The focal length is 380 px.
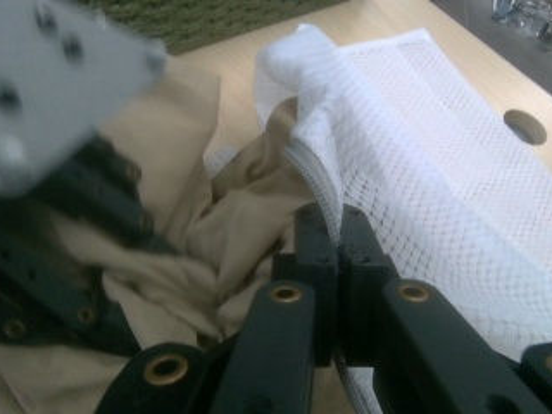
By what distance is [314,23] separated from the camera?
41.9 centimetres

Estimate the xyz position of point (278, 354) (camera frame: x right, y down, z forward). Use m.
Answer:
(0.000, 0.022, 0.056)

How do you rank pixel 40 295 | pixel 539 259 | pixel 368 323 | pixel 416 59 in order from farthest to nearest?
pixel 416 59, pixel 539 259, pixel 40 295, pixel 368 323

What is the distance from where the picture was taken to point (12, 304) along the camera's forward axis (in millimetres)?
105

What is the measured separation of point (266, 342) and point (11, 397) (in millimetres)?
204

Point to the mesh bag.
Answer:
(459, 173)

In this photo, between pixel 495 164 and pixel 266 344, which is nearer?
pixel 266 344

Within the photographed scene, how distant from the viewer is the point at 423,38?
436 mm

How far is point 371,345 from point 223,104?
11.33 inches

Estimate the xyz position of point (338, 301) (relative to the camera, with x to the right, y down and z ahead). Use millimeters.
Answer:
(15, 21, 85)

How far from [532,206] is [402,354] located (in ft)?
1.129

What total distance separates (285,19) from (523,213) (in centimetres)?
31.5

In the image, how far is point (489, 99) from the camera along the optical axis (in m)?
0.402

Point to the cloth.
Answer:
(211, 225)

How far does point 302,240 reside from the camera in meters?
0.090

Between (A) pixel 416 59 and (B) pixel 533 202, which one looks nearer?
(B) pixel 533 202

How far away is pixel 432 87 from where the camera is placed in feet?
1.293

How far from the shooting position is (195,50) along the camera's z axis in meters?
0.368

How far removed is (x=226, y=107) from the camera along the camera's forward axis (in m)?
0.332
